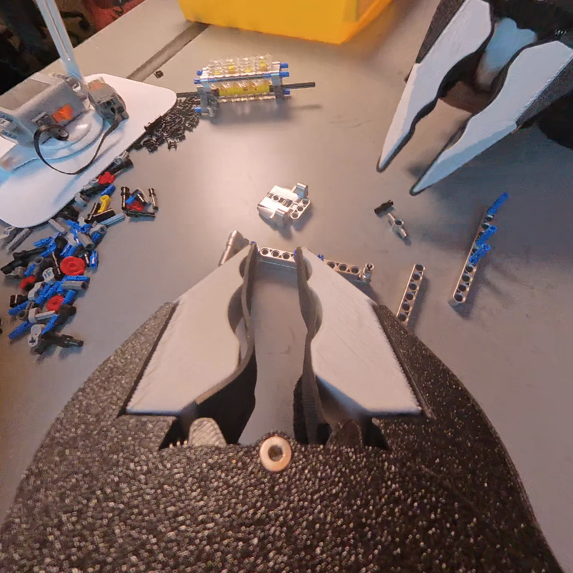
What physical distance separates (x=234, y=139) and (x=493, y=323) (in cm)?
27.7

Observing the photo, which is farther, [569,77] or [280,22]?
[280,22]

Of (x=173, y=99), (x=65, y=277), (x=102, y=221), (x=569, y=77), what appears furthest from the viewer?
(x=173, y=99)

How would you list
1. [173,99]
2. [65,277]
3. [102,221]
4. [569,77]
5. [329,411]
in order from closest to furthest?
1. [329,411]
2. [569,77]
3. [65,277]
4. [102,221]
5. [173,99]

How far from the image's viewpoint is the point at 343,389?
2.72 inches

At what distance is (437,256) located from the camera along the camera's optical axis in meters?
0.203

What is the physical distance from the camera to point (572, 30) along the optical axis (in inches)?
5.93

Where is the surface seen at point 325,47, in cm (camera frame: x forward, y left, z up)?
(34.6, -4.9, 30.7)

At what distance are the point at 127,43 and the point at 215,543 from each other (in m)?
0.585

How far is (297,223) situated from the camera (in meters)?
0.226

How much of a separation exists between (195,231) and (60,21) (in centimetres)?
26.4

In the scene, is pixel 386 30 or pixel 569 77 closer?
pixel 569 77

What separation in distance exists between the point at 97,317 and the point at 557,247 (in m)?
0.337

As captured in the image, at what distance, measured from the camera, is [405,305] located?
0.607 feet

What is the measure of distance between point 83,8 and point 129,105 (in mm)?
2241

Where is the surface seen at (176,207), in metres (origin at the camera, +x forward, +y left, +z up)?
(0.244, 0.100, 0.072)

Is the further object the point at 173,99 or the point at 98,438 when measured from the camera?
the point at 173,99

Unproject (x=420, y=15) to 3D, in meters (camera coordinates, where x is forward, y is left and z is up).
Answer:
(0.363, -0.179, 0.364)

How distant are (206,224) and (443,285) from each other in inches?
7.46

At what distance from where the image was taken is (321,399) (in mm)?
73

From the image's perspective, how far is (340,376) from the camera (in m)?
0.072

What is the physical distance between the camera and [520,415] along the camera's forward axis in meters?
0.155

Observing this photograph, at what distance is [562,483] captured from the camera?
141mm
